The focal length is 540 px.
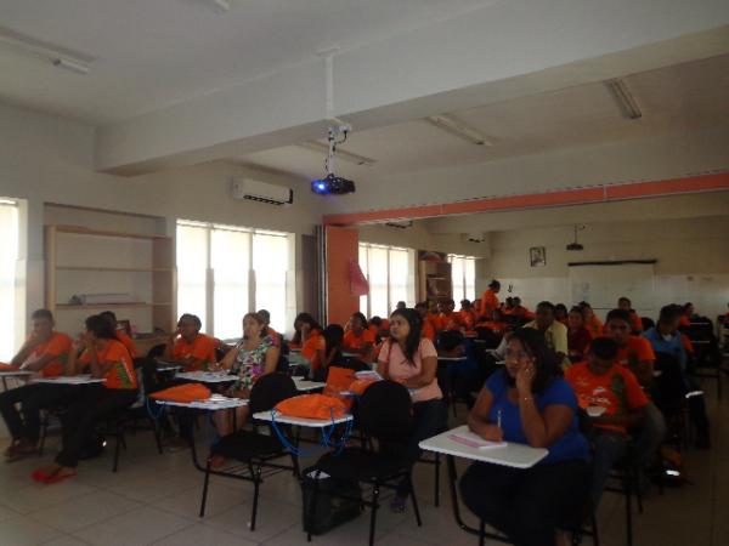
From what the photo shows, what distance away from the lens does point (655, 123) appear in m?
5.99

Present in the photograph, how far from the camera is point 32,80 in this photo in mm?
4734

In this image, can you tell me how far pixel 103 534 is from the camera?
3170mm

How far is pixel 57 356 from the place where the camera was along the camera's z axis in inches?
195

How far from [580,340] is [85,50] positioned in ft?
17.6

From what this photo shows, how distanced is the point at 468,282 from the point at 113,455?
465 inches

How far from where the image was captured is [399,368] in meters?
3.83

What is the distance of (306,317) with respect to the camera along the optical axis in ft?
21.5

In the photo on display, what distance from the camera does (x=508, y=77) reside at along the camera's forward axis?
3422 millimetres

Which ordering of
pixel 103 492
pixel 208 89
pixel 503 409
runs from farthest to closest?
pixel 208 89 → pixel 103 492 → pixel 503 409

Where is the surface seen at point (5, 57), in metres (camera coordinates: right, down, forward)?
(-2.82, -1.69, 4.27)

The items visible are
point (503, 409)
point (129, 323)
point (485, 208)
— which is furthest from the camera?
point (485, 208)

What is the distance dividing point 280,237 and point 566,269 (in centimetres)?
871

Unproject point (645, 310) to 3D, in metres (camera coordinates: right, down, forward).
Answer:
(6.71, 0.88, 12.97)

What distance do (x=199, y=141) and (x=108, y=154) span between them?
1.53 m

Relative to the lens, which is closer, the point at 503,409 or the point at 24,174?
the point at 503,409

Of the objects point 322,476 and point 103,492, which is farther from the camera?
point 103,492

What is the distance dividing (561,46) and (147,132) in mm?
4023

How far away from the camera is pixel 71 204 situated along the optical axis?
19.0 feet

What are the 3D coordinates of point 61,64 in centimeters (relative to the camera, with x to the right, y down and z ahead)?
(-238, -164, 427)

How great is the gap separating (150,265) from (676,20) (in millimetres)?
5964

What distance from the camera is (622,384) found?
10.7ft

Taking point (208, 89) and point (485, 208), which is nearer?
point (208, 89)
